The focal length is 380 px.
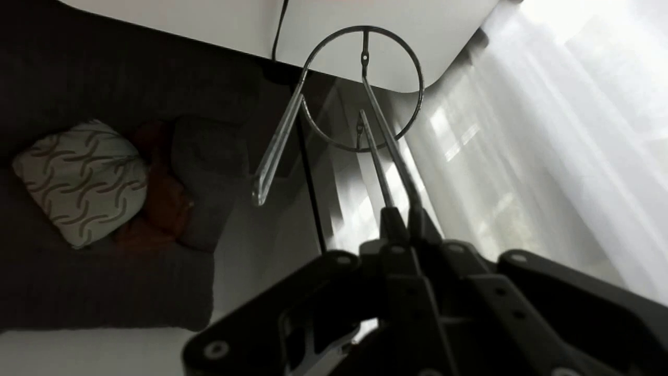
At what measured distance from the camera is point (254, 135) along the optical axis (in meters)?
1.973

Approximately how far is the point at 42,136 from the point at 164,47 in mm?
483

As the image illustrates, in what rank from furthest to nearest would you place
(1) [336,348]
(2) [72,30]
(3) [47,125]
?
1. (3) [47,125]
2. (2) [72,30]
3. (1) [336,348]

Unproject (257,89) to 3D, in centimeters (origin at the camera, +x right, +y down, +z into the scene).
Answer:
(-27.5, -35.0, 132.8)

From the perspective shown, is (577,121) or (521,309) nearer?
(521,309)

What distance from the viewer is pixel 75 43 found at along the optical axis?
101.5 cm

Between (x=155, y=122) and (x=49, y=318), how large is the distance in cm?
71.0

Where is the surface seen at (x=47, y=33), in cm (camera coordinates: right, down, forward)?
(-74.2, -40.1, 98.4)

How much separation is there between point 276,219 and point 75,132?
98.9cm

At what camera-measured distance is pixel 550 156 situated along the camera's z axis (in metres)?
0.669

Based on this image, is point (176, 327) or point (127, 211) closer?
point (127, 211)

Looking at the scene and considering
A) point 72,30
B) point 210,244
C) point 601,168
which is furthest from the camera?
point 210,244

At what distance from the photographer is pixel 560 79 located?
67.7cm

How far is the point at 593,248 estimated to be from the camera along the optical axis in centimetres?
58.6

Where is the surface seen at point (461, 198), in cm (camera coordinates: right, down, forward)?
(27.1, 1.8, 82.7)

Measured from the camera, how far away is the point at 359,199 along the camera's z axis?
1179 millimetres

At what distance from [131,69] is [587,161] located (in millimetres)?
1125

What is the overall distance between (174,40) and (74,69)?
281mm

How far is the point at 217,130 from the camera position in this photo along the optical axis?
1337 millimetres

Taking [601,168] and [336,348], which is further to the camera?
[601,168]

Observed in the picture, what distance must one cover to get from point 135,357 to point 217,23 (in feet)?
4.187

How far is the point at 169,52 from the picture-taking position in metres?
1.140

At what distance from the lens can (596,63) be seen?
627mm
